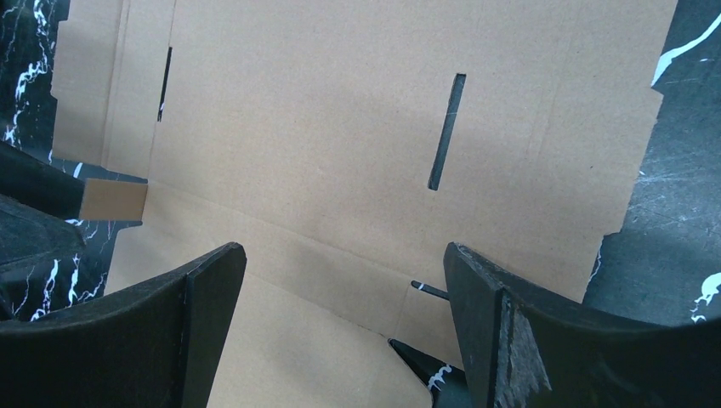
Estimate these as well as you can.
Depth estimate for pixel (606, 278), please. Use cm. Just the number. -> 12.9
Range to pixel (54, 99)? Use cm. Just the number. -> 31.6
How far does pixel (640, 157) lie from the point of view of this shot? Use cm. Just the number. -> 12.4
How much is the distance from pixel (54, 99) to pixel (308, 121)? Use cm. Just the number. -> 27.5
What is the distance between the camera and pixel (268, 67)? Use cm. Just the number. -> 20.2
Say the depth of pixel (53, 140). Use cm. Just the number. -> 31.6
How far is pixel (268, 67) to pixel (606, 278)? Use cm. Just the number. -> 18.6
